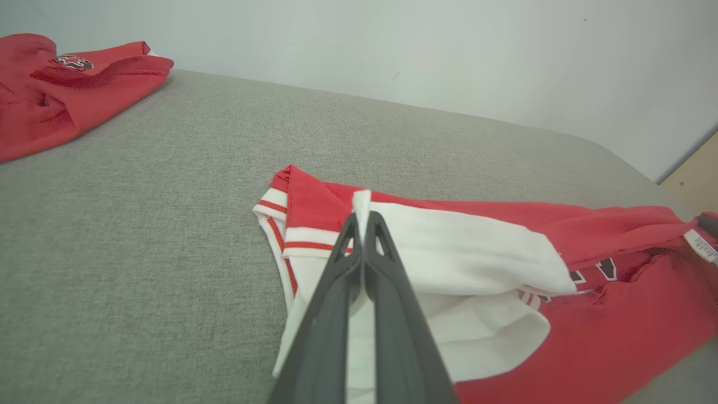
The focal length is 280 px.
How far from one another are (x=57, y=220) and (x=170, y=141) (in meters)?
0.088

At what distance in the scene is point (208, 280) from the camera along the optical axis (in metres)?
0.142

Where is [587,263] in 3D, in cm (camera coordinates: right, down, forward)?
(16.6, 4.9, 19.1)

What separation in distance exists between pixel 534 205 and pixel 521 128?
0.283 meters

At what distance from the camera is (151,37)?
1.375 feet

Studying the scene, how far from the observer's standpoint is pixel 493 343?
12.6 cm

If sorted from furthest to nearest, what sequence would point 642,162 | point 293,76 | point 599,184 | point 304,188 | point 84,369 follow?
point 642,162
point 293,76
point 599,184
point 304,188
point 84,369

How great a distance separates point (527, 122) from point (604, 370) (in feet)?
2.255

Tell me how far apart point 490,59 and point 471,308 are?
1.959 ft

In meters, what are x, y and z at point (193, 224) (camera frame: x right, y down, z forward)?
(-0.098, 0.018, 0.162)

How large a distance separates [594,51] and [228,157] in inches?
32.42

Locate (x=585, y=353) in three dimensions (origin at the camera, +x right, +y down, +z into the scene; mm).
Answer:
(138, 96, 157)

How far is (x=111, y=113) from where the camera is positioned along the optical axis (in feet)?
0.699

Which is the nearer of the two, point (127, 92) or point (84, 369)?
point (84, 369)

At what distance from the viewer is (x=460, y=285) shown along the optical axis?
126 millimetres

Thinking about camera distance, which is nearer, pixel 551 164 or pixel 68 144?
pixel 68 144

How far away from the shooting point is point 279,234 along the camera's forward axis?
0.538 ft

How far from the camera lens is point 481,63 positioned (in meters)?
0.571

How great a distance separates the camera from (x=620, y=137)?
81.8 cm

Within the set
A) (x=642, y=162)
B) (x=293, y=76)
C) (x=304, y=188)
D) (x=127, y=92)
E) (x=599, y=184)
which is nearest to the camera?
(x=304, y=188)

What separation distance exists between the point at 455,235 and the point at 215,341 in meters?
0.123

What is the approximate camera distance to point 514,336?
126 millimetres

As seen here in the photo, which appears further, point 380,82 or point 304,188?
point 380,82
